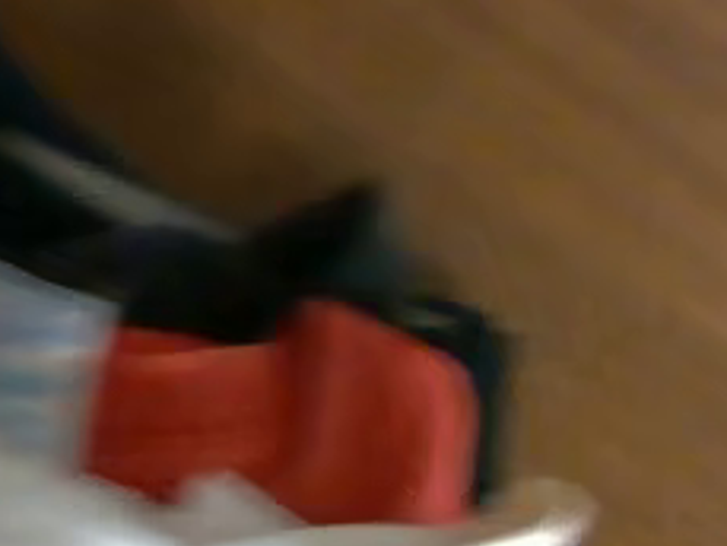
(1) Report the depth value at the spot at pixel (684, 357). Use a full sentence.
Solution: The spot at pixel (684, 357) appears at a camera distance of 368 mm.
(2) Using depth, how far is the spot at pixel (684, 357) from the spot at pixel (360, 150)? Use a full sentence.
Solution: The straight-line distance between the spot at pixel (684, 357) and the spot at pixel (360, 150) is 134 mm.
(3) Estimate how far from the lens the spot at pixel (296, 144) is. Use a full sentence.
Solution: As far as I can tell, the spot at pixel (296, 144) is 340 mm from the camera.
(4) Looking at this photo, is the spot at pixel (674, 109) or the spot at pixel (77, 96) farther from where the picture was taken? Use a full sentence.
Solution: As for the spot at pixel (674, 109) and the spot at pixel (77, 96), the farther away is the spot at pixel (674, 109).
